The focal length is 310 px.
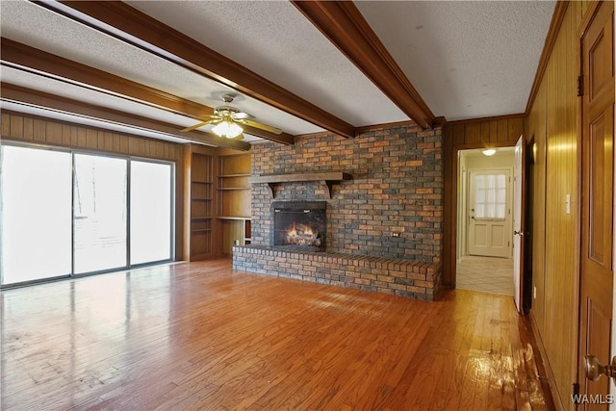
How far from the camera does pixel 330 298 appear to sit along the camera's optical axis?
4023mm

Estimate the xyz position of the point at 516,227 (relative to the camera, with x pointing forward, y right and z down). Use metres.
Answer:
(3.76, 2.53, 0.27)

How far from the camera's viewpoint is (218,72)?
8.51 feet

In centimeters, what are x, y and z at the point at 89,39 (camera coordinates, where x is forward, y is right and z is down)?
(234, -165, -125)

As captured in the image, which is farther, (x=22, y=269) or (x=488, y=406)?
(x=22, y=269)

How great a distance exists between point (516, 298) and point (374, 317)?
5.85ft

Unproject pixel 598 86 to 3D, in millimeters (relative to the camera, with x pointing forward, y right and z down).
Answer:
(1236, 1161, -477)

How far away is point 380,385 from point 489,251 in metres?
6.39

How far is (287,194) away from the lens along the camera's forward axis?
571 cm

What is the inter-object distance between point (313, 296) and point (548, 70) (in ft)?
11.0

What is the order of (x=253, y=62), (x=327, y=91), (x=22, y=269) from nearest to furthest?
1. (x=253, y=62)
2. (x=327, y=91)
3. (x=22, y=269)

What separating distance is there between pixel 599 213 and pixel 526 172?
3.04 meters

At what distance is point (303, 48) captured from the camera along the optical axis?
7.99 ft

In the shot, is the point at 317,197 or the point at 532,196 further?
the point at 317,197

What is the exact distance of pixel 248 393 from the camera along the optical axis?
79.2 inches

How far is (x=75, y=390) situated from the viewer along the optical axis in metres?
2.03

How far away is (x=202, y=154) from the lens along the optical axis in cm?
679

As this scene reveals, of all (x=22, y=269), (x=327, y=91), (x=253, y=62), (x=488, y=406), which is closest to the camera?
(x=488, y=406)

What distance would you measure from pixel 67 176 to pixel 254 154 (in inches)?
121

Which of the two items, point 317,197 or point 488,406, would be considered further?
point 317,197

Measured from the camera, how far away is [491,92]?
3.40 m

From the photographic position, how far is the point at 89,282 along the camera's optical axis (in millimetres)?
4703

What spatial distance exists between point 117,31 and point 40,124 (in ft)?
11.9
